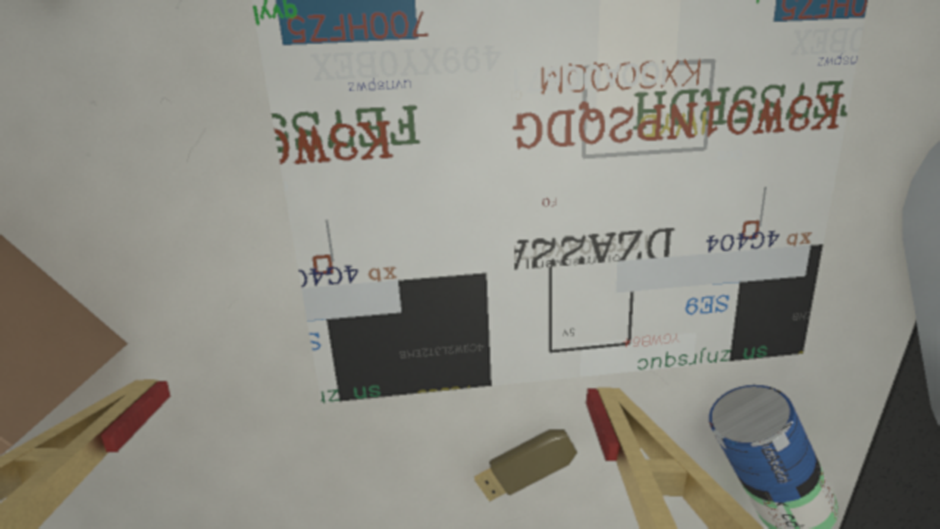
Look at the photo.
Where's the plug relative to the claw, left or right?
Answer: Right.
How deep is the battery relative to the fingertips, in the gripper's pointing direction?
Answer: 6.7 centimeters.
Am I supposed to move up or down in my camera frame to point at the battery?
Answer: Down.
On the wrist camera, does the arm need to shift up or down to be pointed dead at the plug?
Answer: Down.
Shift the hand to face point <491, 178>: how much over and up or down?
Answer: Right by 2.8 centimeters and up by 3.1 centimeters.
